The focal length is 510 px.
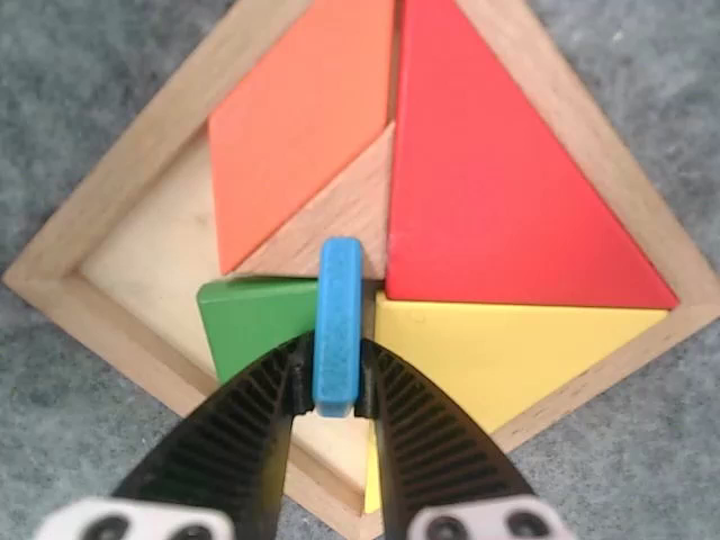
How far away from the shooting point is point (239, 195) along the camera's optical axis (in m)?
0.107

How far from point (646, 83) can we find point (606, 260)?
1.50 inches

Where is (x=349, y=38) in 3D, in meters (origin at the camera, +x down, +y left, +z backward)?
(-0.044, 0.004, -0.096)

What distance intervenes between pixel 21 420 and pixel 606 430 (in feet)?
0.538

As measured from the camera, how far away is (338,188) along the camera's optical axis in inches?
4.21

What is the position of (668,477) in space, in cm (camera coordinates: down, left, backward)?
(6.2, -8.9, -15.3)

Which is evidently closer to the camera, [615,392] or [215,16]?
[215,16]

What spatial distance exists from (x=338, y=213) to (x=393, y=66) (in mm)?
31

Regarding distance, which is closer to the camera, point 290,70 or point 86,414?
point 290,70

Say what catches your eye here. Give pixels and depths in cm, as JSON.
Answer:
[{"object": "square wooden tray", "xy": [159, 135], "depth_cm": 10.5}, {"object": "orange parallelogram", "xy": [299, 125], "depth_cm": 10.2}, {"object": "yellow triangle", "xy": [495, 359], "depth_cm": 12.3}, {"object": "big red triangle", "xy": [483, 191], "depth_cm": 10.7}]

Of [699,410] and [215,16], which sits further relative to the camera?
[699,410]

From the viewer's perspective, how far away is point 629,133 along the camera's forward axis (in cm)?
11.2

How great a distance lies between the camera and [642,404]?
142 millimetres

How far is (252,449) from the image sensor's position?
0.289 ft

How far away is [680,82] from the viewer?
10.8 cm

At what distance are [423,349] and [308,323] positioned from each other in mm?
28

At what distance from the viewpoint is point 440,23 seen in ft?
0.310

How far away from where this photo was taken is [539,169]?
0.345 feet
